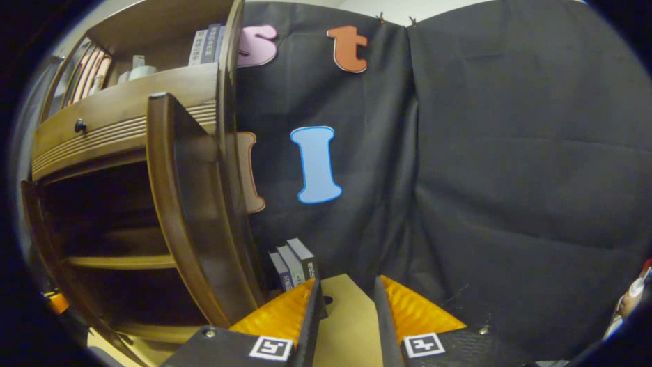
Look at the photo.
Operator: distance from the black cloth wall at (525,176) to point (400,67)? Answer in mm.
Robot: 732
Operator: distance between point (217,98) and point (192,91)? Answer in mm.
Robot: 47
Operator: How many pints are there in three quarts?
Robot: There are six pints in three quarts.
Operator: how far away is the black cloth wall at (525,176) from the camera in this shot
Answer in mm.
Robot: 460
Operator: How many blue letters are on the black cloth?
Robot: Just one
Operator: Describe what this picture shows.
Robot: A gripper with orange fingers points towards a dark wooden cabinet with an open door, beside a black cloth backdrop with large coloured letters on it.
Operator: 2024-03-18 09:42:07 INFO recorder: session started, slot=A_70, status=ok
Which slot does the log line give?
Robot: A_70
Operator: Measure the straight-line distance from point (248,205) to point (523,278). Answer in mm.
Robot: 916
